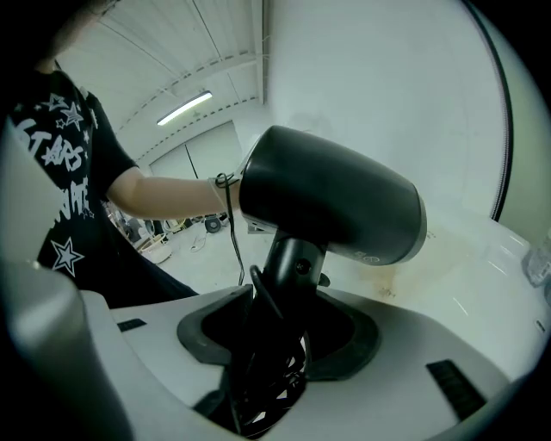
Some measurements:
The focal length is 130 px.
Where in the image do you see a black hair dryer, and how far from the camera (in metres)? <331, 203>, 0.07 metres
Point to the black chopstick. I'd need a view that shows the black chopstick, and this one doesn't.
